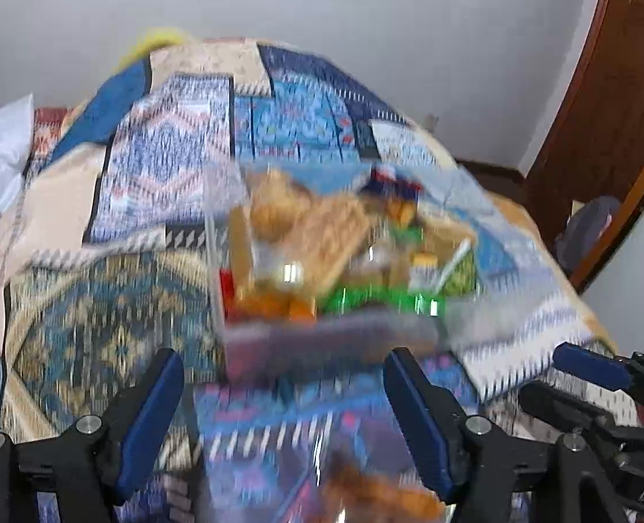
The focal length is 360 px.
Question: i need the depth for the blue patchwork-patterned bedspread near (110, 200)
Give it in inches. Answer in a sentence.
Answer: In this image, the depth of the blue patchwork-patterned bedspread near (110, 200) is roughly 12.9 in.

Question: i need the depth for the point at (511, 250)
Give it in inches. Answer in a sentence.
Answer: In this image, the depth of the point at (511, 250) is roughly 14.7 in.

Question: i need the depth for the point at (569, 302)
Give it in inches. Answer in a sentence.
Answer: In this image, the depth of the point at (569, 302) is roughly 14.1 in.

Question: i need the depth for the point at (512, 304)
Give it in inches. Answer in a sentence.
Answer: In this image, the depth of the point at (512, 304) is roughly 11.9 in.

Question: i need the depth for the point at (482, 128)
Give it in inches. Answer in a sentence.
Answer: In this image, the depth of the point at (482, 128) is roughly 69.5 in.

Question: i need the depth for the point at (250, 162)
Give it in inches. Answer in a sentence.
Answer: In this image, the depth of the point at (250, 162) is roughly 10.6 in.

